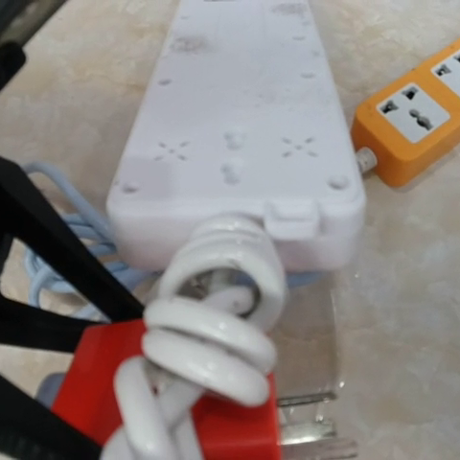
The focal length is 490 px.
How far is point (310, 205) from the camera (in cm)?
13.3
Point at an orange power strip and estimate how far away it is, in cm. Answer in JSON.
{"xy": [413, 122], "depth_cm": 26.8}
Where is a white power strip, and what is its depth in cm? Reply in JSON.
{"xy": [241, 133], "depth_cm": 16.1}
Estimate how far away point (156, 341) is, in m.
0.101
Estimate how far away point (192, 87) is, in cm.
18.7
